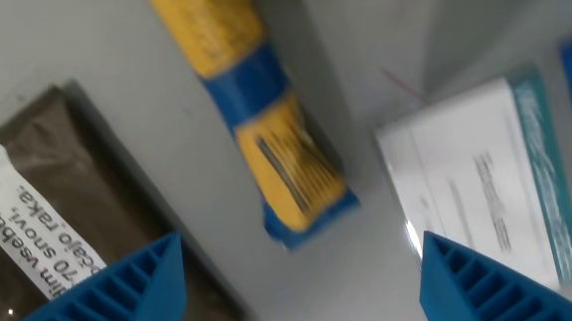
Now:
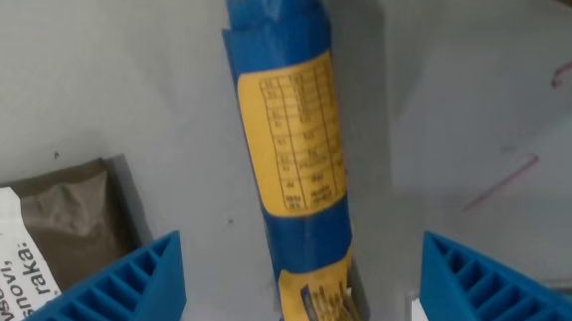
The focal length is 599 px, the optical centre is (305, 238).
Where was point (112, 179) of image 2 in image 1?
[70, 101]
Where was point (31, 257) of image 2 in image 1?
[31, 198]
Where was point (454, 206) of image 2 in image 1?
[383, 26]
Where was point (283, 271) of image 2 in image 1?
[235, 129]
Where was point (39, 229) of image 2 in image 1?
[28, 168]
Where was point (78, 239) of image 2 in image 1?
[61, 166]
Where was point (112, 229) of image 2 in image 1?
[86, 147]
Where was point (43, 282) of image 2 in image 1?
[49, 219]
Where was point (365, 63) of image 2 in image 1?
out of view
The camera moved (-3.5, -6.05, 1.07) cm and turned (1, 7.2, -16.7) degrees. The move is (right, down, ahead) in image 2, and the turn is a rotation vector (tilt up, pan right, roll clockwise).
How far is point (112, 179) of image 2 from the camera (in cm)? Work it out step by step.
Same point in image 1: (70, 101)
Lens distortion: small
Without the rotation = (70, 101) rotated by (-1, -7.2, 16.7) degrees = (32, 29)
Disparity in y = 29 - 179 = -150 px
Pixels from centre = 29 - 238 = -209 px
Depth = (focal length · move down - pixels from centre · move ahead) / disparity = (599 · (-6.05) - (-209) · 1.07) / (-150) = (-3623.95 - (-223.63)) / (-150) = -3400.32 / (-150) = 22.7 cm
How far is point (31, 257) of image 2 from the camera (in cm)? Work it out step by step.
Same point in image 1: (31, 198)
Lens distortion: small
Without the rotation = (31, 198) rotated by (-1, -7.2, 16.7) degrees = (-40, 113)
Disparity in y = 113 - 257 = -144 px
Pixels from centre = 113 - 238 = -125 px
Depth = (focal length · move down - pixels from centre · move ahead) / disparity = (599 · (-6.05) - (-125) · 1.07) / (-144) = (-3623.95 - (-133.75)) / (-144) = -3490.2 / (-144) = 24.2 cm
